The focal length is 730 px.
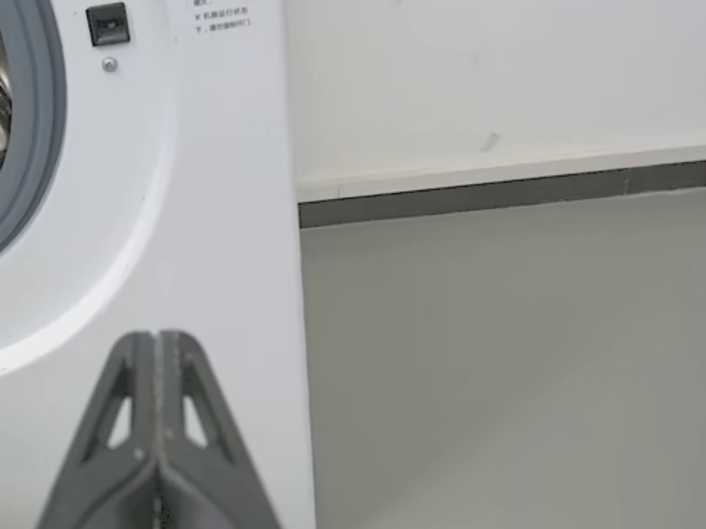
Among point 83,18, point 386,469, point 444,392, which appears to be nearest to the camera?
point 83,18

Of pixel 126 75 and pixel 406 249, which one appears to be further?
pixel 406 249

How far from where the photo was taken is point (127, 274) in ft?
1.540

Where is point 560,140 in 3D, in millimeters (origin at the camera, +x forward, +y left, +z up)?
(1133, -273, 169)

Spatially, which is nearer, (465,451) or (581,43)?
(465,451)

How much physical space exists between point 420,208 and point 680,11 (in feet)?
1.281

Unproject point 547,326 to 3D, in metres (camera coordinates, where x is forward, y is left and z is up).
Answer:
(0.953, -0.220, -0.075)

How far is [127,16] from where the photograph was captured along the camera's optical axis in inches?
15.72

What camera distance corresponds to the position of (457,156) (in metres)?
1.120

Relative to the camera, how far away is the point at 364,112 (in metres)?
1.064

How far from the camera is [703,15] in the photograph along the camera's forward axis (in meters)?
1.070

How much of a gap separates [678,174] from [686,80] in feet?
0.451

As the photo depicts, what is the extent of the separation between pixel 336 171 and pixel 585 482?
54.5 cm

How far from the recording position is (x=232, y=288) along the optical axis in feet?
1.594

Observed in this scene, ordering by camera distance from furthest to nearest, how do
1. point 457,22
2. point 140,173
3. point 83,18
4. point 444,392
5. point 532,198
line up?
1. point 532,198
2. point 457,22
3. point 444,392
4. point 140,173
5. point 83,18

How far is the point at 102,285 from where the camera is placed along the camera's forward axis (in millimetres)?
483

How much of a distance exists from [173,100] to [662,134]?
89.8cm

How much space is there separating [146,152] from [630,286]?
2.423 ft

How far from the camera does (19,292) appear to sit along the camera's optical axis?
48.4cm

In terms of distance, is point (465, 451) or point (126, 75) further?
point (465, 451)

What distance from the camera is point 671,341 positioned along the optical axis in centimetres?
92.8

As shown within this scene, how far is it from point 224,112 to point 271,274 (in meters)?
0.116

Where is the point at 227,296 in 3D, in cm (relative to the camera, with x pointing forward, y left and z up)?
(49.0, 8.4, -2.1)
